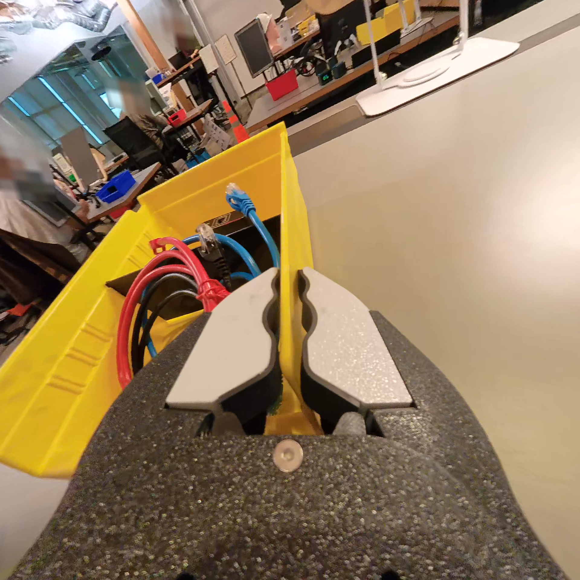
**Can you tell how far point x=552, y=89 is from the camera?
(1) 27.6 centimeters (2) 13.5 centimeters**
1

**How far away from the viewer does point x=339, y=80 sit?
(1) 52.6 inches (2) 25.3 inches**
1

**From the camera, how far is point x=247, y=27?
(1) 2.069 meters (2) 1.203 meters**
1

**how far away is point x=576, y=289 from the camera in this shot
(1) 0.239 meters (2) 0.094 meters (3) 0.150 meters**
3

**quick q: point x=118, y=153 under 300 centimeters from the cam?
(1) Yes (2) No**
2

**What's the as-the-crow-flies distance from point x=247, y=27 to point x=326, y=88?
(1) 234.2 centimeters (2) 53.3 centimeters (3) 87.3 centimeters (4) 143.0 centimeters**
4

